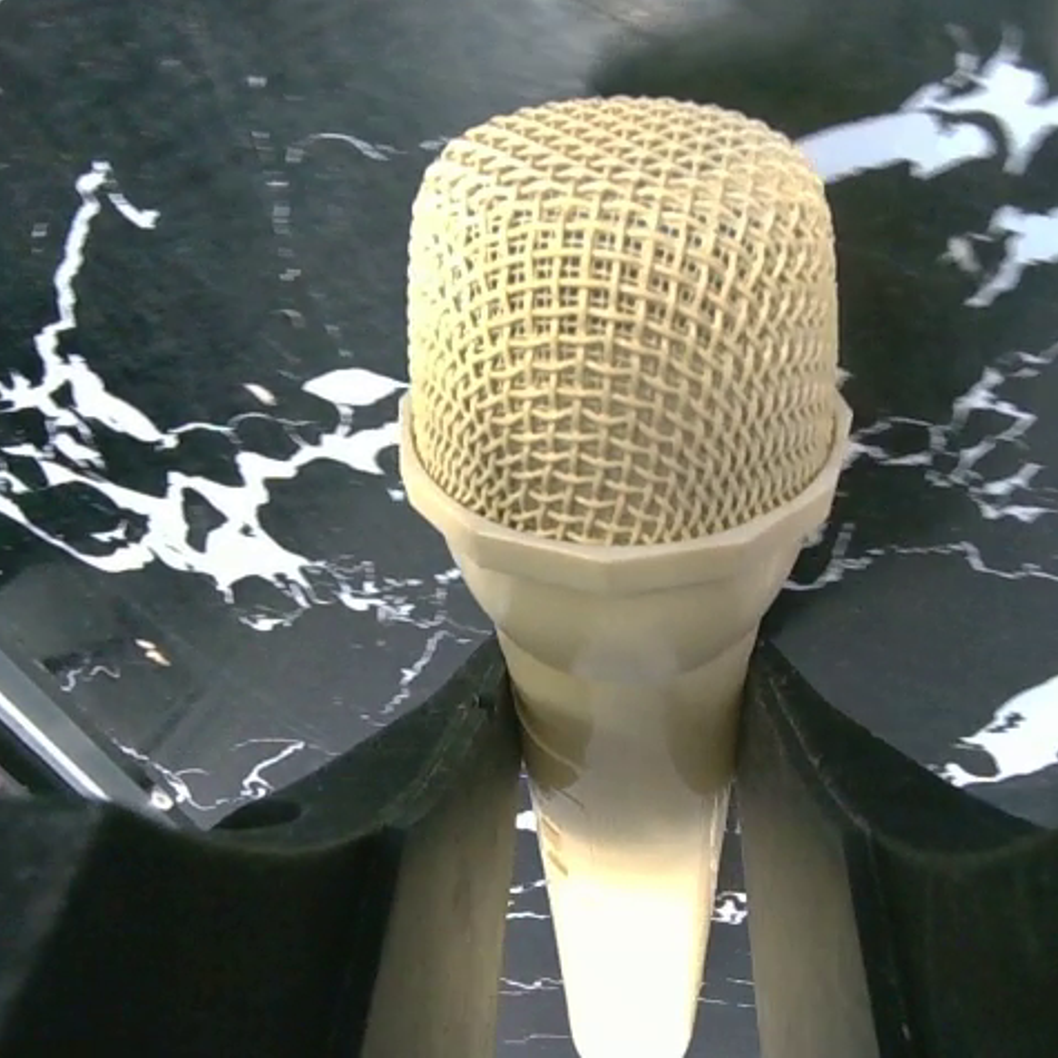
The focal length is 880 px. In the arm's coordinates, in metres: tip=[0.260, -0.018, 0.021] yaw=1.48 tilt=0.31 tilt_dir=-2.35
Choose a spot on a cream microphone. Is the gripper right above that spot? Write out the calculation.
Cream microphone: at (622, 324)
Where the gripper would land: (631, 648)
Gap right in the image ≈ 0.007 m
Gap up in the image ≈ 0.075 m
Image right, in the arm's axes = (cos(yaw), sin(yaw)) = (cos(1.48), sin(1.48)) = (0.091, 0.996)
Image up, in the arm's axes = (-sin(yaw), cos(yaw)) = (-0.996, 0.091)
Move = gap right × image right + gap up × image up = 0.007 × (0.091, 0.996) + 0.075 × (-0.996, 0.091) = (-0.074, 0.014) m
Goal = tip + move = (0.260, -0.018) + (-0.074, 0.014) = (0.186, -0.004) m
Distance to move = √((-0.074)² + 0.014²) = 0.075 m
Lined up (within 0.02 m)? 0.075 ≥ 0.02, so no
